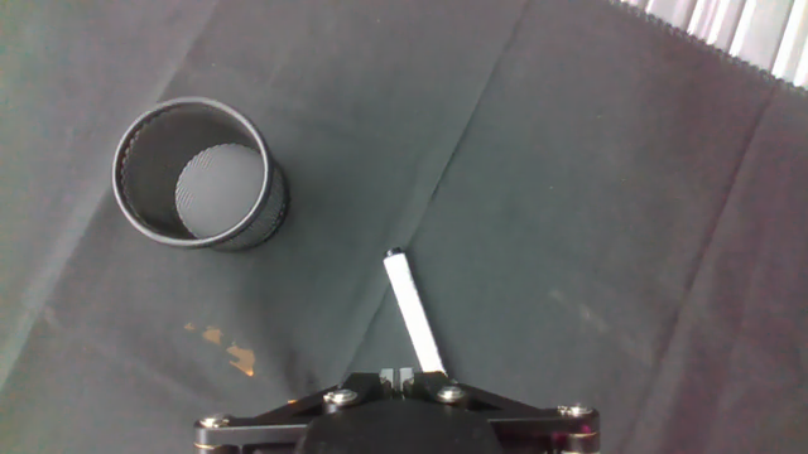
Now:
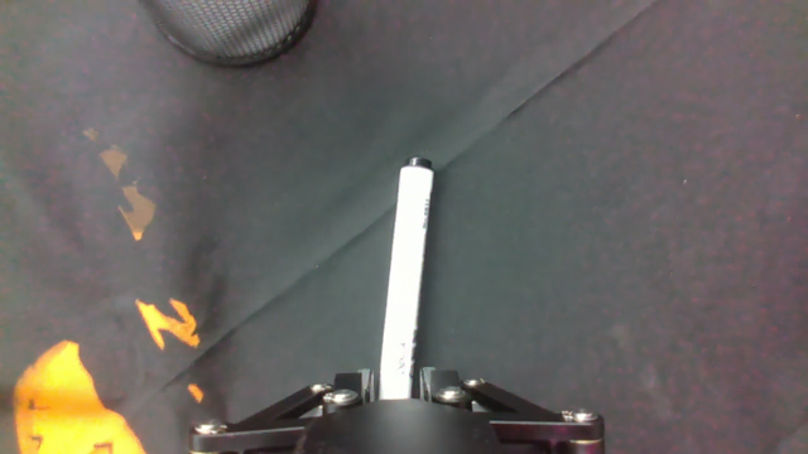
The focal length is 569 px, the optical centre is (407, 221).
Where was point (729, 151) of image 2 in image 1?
[628, 168]
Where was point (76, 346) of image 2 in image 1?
out of view
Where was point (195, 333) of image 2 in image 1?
hidden
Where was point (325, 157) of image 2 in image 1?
[333, 265]
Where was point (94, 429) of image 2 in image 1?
out of view
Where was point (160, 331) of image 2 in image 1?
hidden
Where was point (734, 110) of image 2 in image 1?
[623, 135]
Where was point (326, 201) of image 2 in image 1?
[344, 298]
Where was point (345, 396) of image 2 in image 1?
on the gripper
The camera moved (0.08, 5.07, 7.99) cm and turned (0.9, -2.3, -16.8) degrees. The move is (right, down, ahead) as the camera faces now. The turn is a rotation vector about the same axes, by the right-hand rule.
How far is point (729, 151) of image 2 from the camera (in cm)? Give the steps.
Match in image 1: (628, 168)
Lens distortion: small
Without the rotation = (628, 168) rotated by (-0.9, 2.3, 16.8) degrees = (659, 247)
Parallax in y = 247 - 151 = 96 px
Pixels from centre = 247 - 221 = 26 px
Depth = (focal length * move down - pixels from centre * move ahead) / parallax = (569 * 5.07 - 26 * 7.99) / 96 = (2884.83 - 207.74) / 96 = 2677.09 / 96 = 27.9 cm
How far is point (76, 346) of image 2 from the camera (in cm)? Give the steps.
Match in image 1: out of view, so can't triangulate
Estimated depth ~ 25.7 cm
